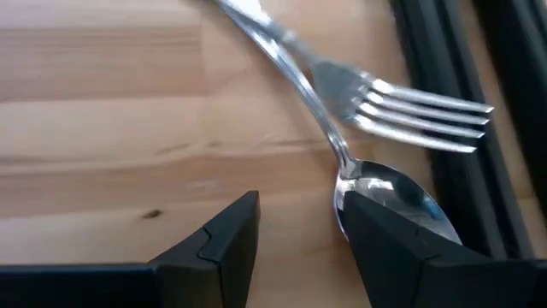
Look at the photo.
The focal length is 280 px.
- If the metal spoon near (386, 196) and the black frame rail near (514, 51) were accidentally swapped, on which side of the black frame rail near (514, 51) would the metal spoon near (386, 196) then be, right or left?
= right
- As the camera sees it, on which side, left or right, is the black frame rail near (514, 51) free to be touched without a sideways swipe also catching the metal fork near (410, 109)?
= right
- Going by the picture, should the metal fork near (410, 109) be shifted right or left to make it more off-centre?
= right
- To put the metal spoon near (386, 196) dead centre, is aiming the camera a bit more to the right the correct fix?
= yes
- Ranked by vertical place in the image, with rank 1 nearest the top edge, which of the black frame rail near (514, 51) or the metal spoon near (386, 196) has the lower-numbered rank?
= the black frame rail
